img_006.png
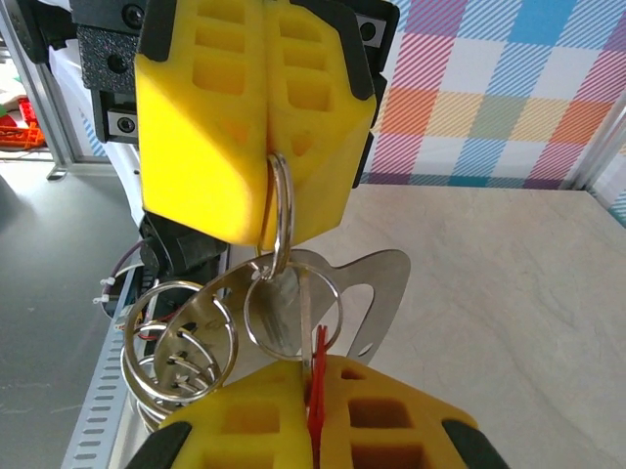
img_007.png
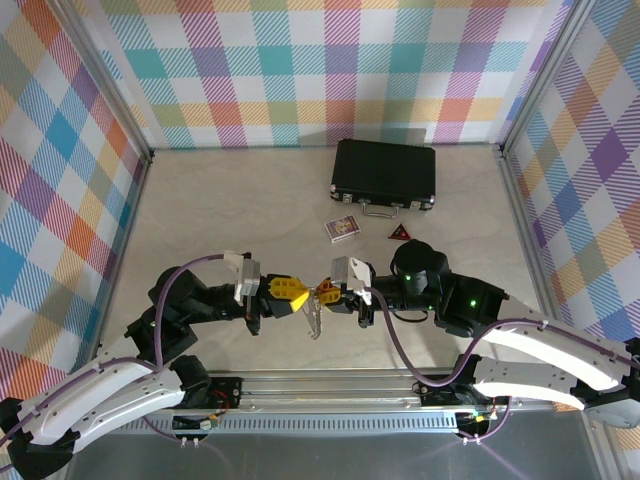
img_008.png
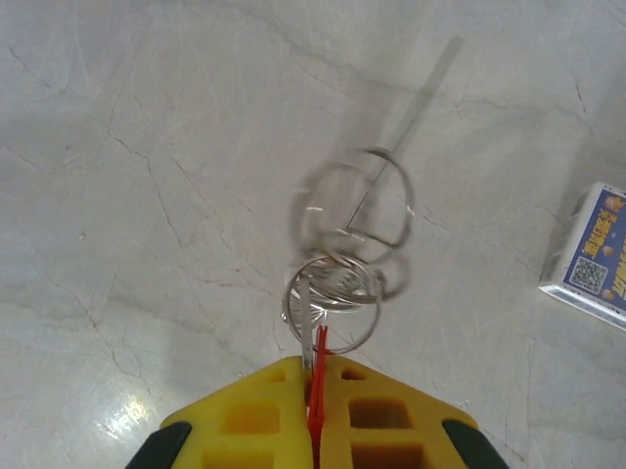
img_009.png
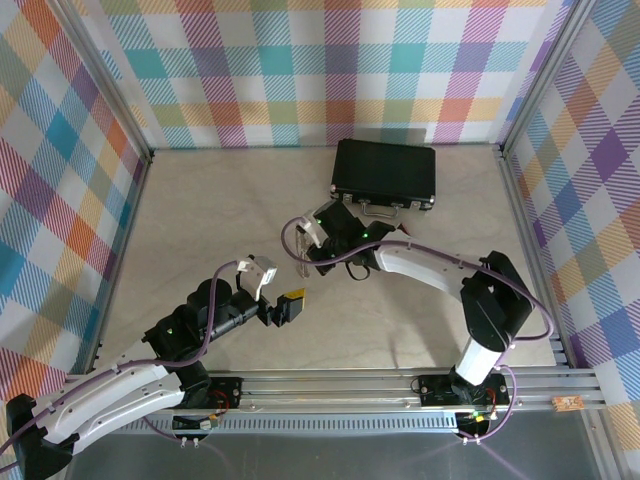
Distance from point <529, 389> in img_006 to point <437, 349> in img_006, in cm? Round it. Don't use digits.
eleven centimetres
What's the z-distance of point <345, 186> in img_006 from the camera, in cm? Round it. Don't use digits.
eight centimetres
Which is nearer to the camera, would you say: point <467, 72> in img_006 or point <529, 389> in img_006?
point <529, 389> in img_006
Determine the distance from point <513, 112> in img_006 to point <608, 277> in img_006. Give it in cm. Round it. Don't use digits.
thirty-three centimetres
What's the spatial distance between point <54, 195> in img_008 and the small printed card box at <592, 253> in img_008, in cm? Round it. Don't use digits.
thirty centimetres
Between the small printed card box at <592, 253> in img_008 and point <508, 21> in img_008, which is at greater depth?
point <508, 21> in img_008
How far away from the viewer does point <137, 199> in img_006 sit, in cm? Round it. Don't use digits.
thirty-nine centimetres
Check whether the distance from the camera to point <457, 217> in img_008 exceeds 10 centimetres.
yes
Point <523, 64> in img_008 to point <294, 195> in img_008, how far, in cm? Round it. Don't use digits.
sixteen centimetres
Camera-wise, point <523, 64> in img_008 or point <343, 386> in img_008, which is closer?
point <343, 386> in img_008
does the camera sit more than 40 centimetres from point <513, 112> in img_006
yes
